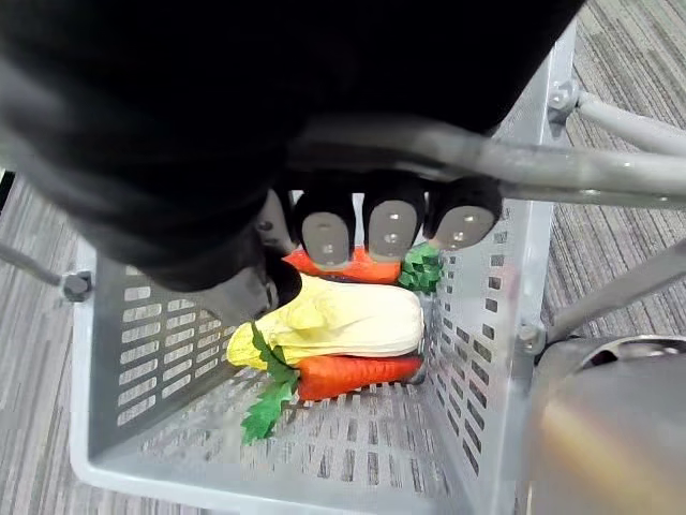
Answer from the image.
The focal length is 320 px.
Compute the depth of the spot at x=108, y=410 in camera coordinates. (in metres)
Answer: about 0.236 metres
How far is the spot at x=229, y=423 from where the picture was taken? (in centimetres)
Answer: about 27.5 centimetres
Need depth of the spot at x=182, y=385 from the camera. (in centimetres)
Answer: about 30.3 centimetres
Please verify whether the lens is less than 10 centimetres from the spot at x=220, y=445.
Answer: no
